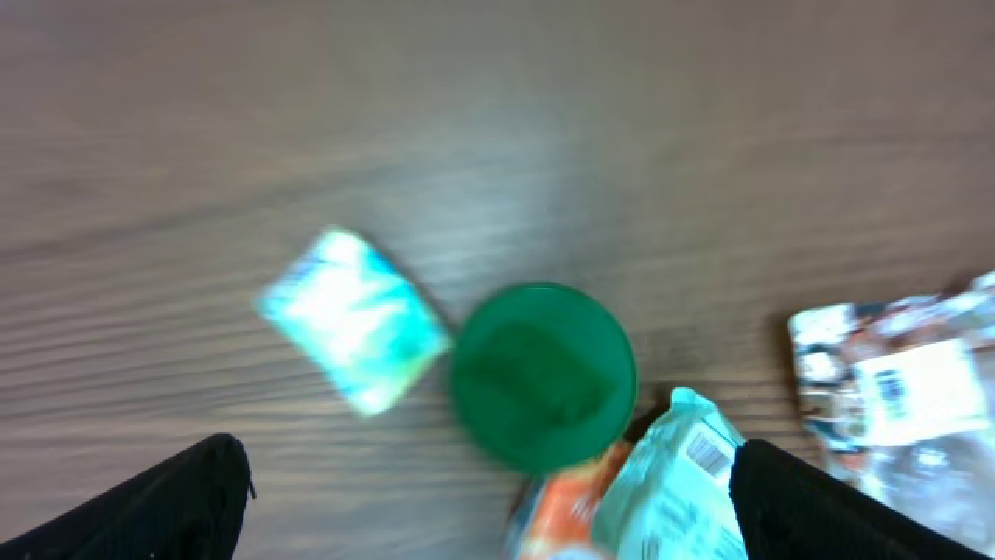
Relative to the end effector, the barcode seen at <893, 389> falls on the right.
The remaining forward travel before the fingers are even with the barcode seen at <893, 389> is 10.9 cm.
